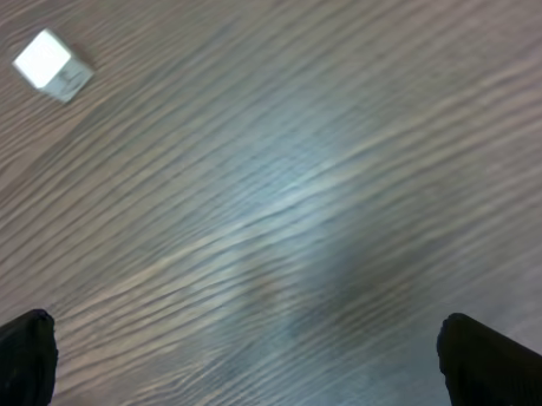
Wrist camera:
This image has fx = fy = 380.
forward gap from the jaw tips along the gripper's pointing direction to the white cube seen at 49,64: 19.1 centimeters
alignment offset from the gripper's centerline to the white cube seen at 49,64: Left 13.8 centimeters, up 4.4 centimeters
